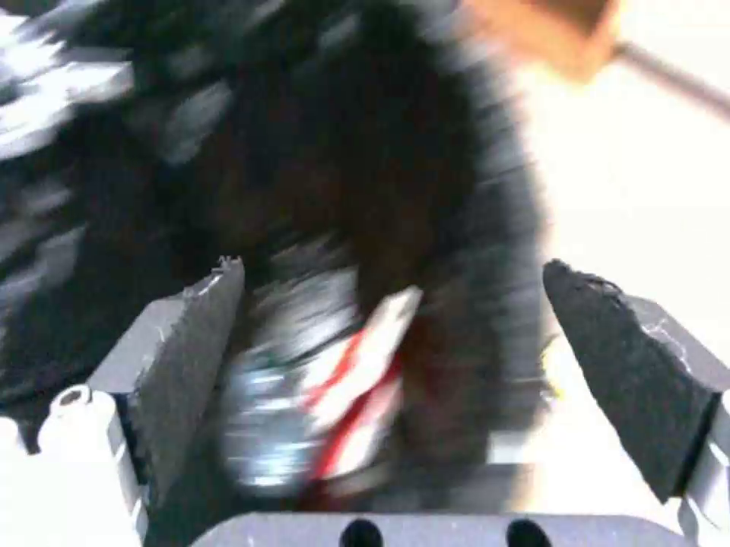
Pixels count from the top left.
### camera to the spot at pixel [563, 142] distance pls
34.0 in.

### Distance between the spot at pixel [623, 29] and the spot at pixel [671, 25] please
4.6 in.

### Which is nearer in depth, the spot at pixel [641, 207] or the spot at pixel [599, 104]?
The spot at pixel [641, 207].

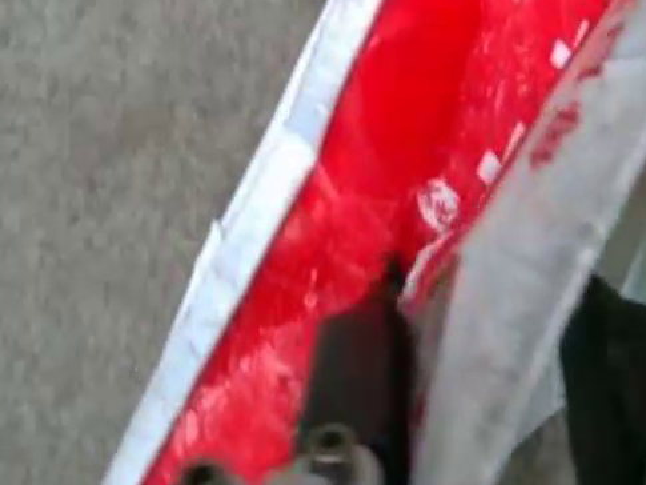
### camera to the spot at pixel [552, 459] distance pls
4.8 in.

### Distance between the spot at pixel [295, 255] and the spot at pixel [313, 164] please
0.5 in.

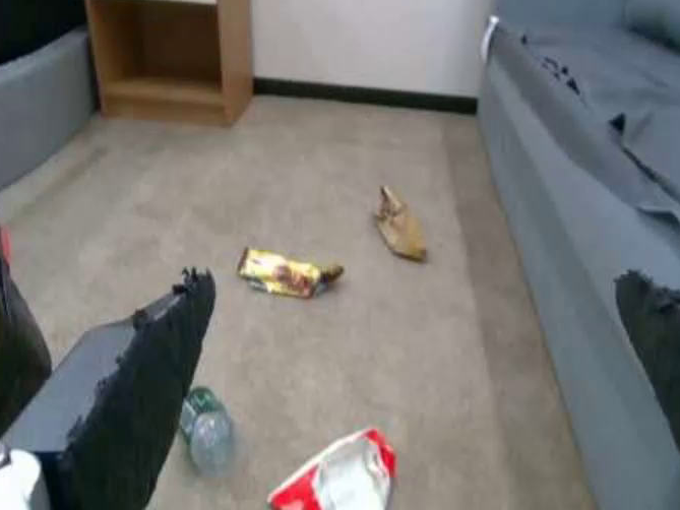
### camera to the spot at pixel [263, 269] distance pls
38.5 in.

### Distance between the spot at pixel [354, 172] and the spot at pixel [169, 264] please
22.1 in.

